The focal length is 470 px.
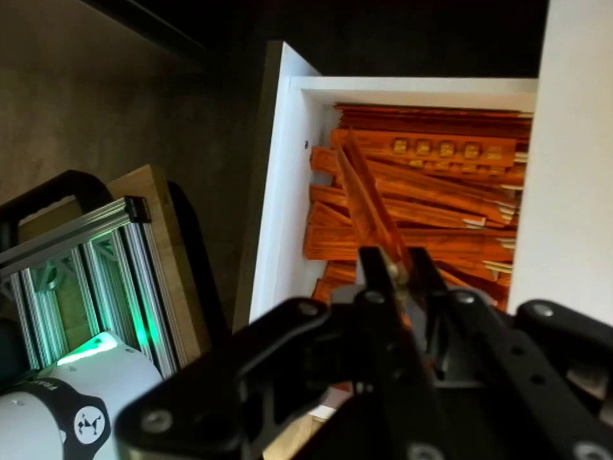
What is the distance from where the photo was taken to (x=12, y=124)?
1.910 m

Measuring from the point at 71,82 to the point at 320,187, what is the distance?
1.623 m

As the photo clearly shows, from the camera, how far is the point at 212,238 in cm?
153.6

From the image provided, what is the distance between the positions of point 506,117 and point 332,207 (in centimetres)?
20.6

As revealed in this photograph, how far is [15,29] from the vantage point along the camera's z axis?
1.901 metres

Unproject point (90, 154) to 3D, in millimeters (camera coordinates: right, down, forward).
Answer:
(-800, -281, 1742)

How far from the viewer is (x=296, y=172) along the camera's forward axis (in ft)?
1.720

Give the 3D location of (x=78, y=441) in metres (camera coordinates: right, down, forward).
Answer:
(-0.232, 0.215, 0.477)

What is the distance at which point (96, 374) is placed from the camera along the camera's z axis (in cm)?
54.2

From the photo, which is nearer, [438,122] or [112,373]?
[438,122]

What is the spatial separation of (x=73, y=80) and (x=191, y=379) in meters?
1.989

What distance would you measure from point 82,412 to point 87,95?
5.100 feet

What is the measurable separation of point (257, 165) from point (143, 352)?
0.985 feet

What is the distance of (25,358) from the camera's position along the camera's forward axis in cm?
69.3

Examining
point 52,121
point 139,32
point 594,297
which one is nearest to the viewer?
point 594,297

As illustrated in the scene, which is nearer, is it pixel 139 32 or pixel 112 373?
pixel 112 373

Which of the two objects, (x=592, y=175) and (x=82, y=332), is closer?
(x=592, y=175)

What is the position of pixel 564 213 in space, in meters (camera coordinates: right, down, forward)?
(0.186, -0.012, 0.338)

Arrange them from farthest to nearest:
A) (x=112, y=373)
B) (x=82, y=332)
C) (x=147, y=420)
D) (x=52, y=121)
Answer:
(x=52, y=121) → (x=82, y=332) → (x=112, y=373) → (x=147, y=420)

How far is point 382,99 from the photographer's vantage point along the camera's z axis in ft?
1.624

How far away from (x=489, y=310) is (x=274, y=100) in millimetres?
398

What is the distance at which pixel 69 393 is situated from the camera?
0.498 m

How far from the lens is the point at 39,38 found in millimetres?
1849
